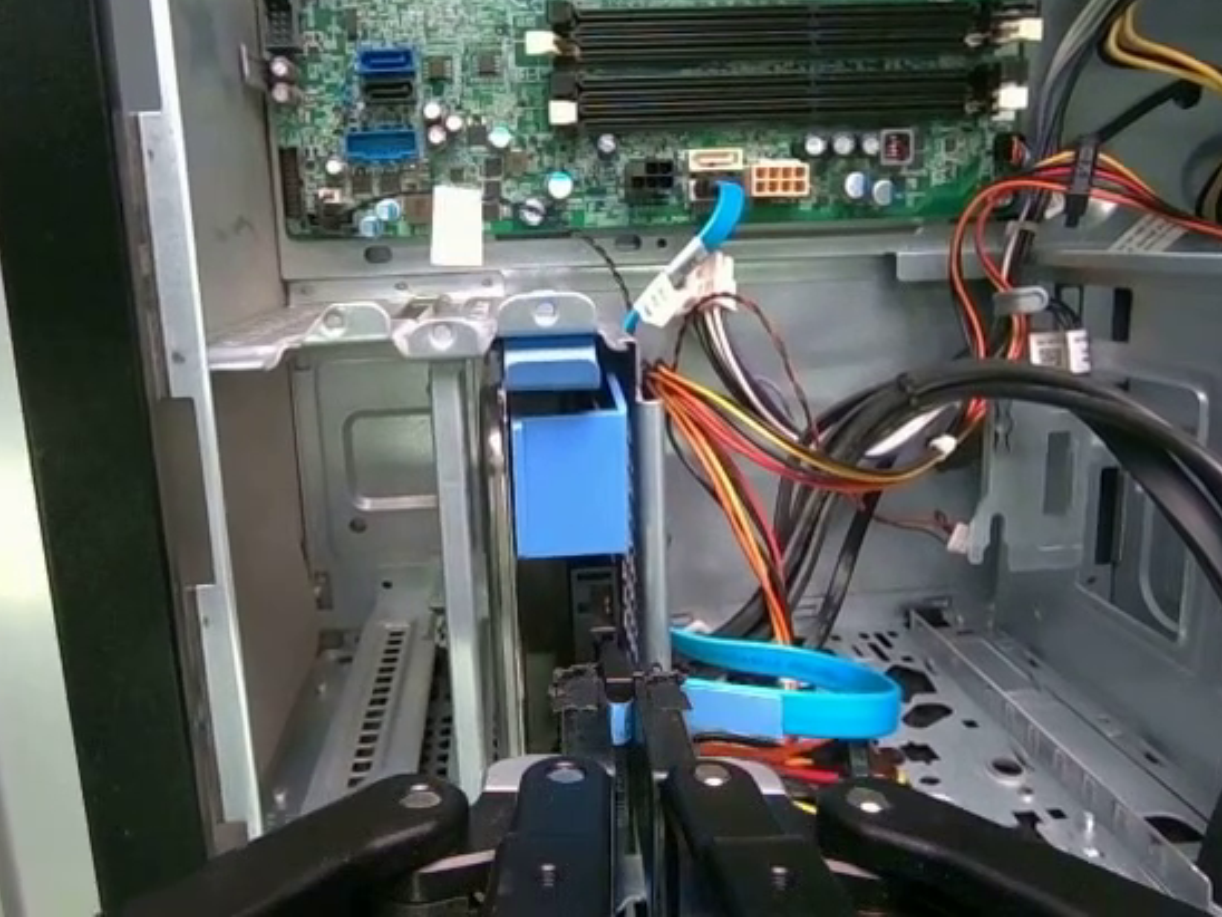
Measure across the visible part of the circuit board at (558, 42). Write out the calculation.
True size ~ 22.5 cm
Edge pixels: (266, 42), (984, 42)
Size in pixels = 984 - 266 = 718 px
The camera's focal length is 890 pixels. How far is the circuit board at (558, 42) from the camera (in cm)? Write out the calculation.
Depth = focal length * true size / size in pixels = 890 * 22.5 / 718 = 27.9 cm
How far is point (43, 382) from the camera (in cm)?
13.4
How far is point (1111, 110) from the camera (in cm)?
30.2
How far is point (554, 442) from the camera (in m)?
0.16
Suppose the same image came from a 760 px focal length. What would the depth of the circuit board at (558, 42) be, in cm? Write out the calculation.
Depth = focal length * true size / size in pixels = 760 * 22.5 / 718 = 23.8 cm
